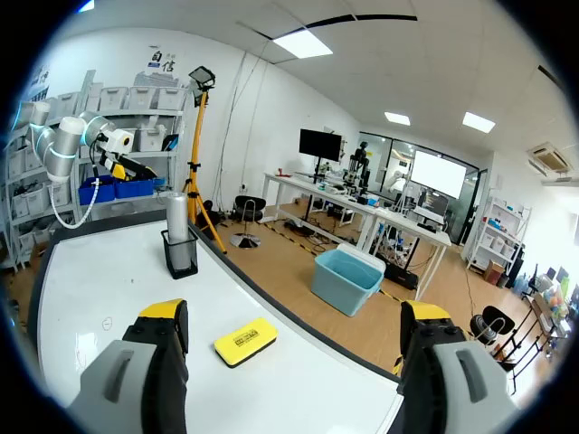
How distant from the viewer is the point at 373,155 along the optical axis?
17.268ft

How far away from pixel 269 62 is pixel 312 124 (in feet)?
5.490

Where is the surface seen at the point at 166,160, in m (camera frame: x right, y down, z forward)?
(-1.558, -0.745, 1.870)

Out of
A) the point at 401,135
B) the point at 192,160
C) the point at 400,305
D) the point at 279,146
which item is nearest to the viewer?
the point at 400,305

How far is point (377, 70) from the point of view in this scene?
1976mm

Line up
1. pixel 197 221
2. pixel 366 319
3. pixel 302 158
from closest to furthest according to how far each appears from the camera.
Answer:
pixel 366 319 < pixel 197 221 < pixel 302 158

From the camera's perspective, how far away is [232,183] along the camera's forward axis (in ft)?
9.249

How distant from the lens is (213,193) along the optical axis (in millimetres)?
2620

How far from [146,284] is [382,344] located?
1.474 metres

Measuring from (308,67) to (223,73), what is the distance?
56.65 inches

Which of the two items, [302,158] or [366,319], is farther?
[302,158]

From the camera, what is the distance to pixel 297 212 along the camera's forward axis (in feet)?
11.872

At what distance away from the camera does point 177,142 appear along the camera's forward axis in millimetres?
1572

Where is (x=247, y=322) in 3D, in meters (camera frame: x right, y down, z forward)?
(-0.091, 0.197, 0.327)

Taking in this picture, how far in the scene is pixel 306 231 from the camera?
9.475 ft

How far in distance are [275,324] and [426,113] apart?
4376 mm

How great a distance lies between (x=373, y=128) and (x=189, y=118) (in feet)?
16.944

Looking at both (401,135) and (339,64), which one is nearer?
(339,64)

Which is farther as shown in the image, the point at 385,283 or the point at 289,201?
the point at 289,201

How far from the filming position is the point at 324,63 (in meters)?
2.227

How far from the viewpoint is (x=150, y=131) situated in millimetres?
1265

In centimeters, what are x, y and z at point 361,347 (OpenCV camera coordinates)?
(47.1, 88.8, 106.6)

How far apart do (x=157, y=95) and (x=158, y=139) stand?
48.2 cm
